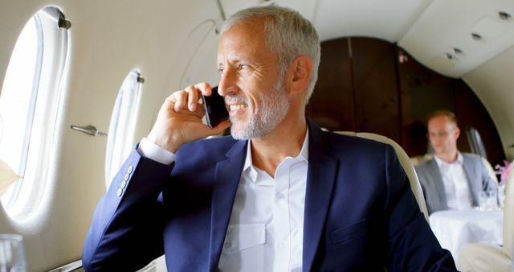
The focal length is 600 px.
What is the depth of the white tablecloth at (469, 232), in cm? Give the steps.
Endpoints: (430, 225), (502, 225)
True span ≈ 20.2 cm
Apparent span = 502 - 430 = 72 px
Depth = focal length × true span / apparent span = 600 × 20.2 / 72 = 168.3 cm
